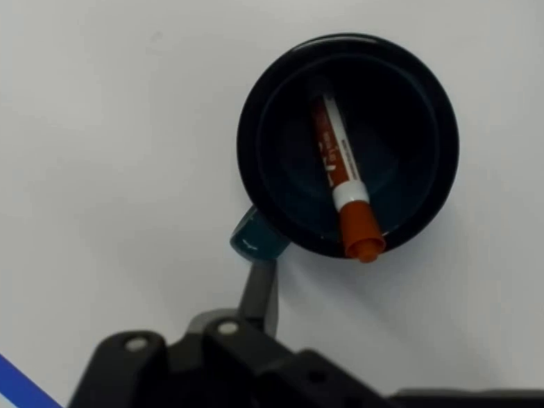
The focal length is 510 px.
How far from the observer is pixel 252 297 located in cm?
13.2

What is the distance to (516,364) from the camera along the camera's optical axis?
1.127 ft

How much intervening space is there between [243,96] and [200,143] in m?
0.040

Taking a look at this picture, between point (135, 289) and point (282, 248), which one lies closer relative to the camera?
point (282, 248)

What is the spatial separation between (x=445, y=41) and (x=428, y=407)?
10.49 inches

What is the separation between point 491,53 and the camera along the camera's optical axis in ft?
0.999

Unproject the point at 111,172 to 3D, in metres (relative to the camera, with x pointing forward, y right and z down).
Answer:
(0.339, -0.103, -0.020)

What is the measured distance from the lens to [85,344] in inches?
14.38

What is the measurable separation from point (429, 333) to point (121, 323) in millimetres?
214

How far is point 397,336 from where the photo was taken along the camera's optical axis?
0.346 metres

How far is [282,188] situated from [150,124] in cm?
11.1

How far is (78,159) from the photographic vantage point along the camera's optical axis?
1.113 ft

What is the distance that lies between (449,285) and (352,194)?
0.142 meters

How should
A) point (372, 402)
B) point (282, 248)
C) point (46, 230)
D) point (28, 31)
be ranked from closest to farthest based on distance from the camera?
1. point (372, 402)
2. point (282, 248)
3. point (28, 31)
4. point (46, 230)

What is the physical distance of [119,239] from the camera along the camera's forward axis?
0.348m

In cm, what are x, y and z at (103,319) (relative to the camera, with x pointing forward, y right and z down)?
(36.0, -11.5, 8.0)

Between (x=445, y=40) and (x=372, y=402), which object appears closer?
(x=372, y=402)

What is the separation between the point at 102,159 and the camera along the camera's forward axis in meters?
0.338

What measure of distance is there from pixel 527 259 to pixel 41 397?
0.354m

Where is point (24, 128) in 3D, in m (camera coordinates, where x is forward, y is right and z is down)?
(0.338, -0.155, -0.047)

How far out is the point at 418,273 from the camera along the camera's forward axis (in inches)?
13.23

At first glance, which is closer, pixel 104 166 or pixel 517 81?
pixel 517 81

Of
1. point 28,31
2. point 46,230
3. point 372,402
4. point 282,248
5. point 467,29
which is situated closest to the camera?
point 372,402
